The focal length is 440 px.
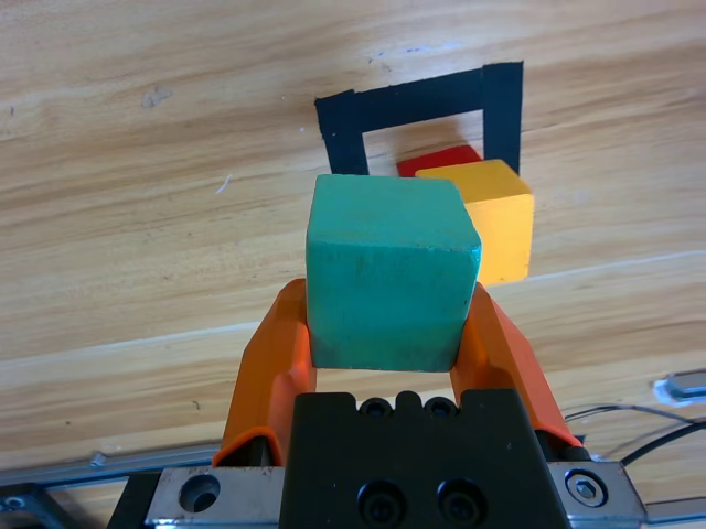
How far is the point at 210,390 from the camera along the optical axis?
1.053 feet

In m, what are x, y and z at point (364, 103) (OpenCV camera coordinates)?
(0.006, -0.082, 0.216)

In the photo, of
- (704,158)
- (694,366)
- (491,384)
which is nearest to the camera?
(491,384)

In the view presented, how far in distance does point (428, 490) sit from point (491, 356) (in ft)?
0.14

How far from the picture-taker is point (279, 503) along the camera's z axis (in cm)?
7.1

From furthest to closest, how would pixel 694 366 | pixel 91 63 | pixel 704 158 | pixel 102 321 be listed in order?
pixel 694 366
pixel 102 321
pixel 704 158
pixel 91 63

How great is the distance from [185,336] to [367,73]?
203 millimetres

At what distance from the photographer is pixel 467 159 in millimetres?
218

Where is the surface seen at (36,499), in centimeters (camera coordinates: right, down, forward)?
(-25.4, 18.7, 34.6)

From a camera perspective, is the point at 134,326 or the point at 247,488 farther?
the point at 134,326

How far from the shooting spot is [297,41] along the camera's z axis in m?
0.20

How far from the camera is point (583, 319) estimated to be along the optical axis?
0.30 meters

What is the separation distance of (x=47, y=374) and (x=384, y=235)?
0.32 meters

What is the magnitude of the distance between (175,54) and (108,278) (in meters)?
0.14

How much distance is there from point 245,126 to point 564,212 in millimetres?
185

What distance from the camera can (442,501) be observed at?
63 millimetres

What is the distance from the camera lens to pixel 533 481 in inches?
2.51

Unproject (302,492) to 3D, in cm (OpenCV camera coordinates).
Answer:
(-0.7, 3.3, 6.3)

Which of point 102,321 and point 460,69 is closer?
point 460,69

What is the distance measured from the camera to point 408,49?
20.3cm

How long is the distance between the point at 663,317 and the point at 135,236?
1.147 feet

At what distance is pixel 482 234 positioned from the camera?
6.50 inches

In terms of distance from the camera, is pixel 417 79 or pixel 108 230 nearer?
pixel 417 79
